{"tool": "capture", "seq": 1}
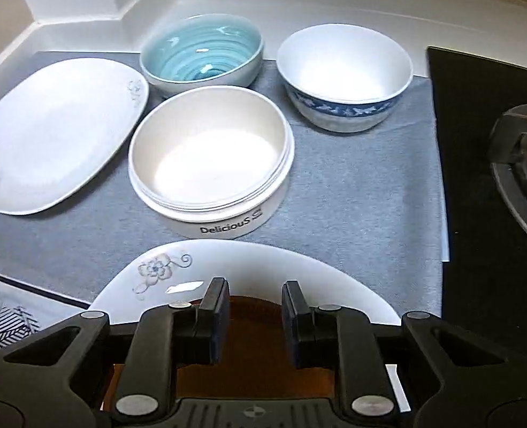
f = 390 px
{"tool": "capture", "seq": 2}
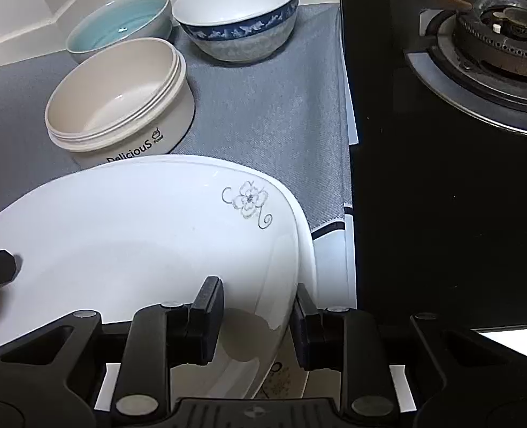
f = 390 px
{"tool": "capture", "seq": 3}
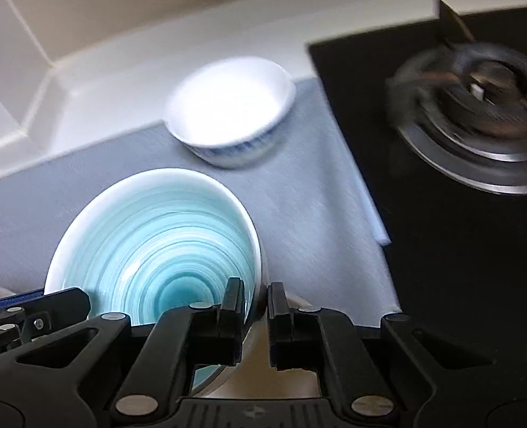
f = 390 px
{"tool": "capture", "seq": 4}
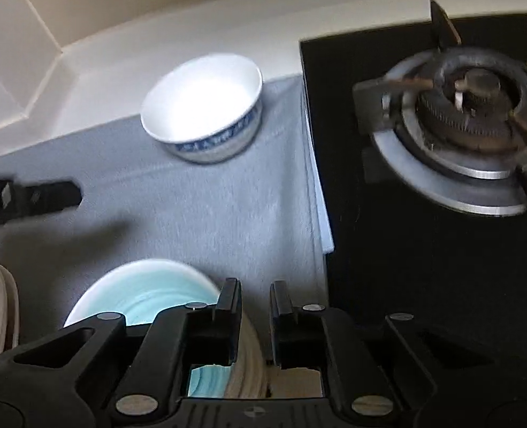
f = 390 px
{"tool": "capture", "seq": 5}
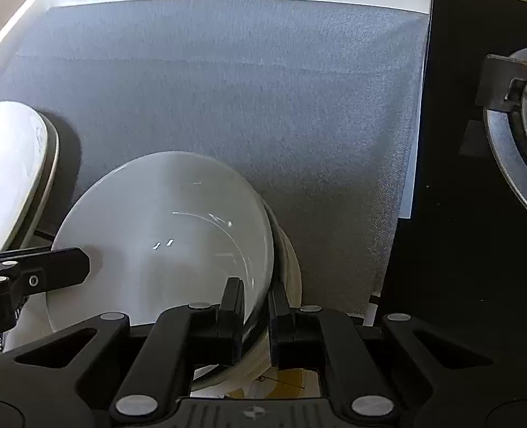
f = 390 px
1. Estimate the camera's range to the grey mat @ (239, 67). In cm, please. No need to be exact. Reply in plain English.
35 cm or so.
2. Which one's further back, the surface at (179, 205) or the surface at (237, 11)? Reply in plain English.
Farther: the surface at (237, 11)
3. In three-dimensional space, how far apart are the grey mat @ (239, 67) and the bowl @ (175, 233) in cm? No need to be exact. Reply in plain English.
About 22 cm.
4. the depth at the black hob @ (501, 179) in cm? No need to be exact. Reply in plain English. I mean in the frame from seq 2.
It's about 23 cm away.
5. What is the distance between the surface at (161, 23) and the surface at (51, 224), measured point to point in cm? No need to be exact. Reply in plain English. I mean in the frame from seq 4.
Around 32 cm, point to point.
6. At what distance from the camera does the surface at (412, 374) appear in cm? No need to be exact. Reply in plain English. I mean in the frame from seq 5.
Depth: 7 cm.
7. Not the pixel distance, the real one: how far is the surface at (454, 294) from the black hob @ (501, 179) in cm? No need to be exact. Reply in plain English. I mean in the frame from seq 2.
It comes to 9 cm.
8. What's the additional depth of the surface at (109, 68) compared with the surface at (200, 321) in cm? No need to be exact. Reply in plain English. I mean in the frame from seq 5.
The surface at (109, 68) is 29 cm farther back.
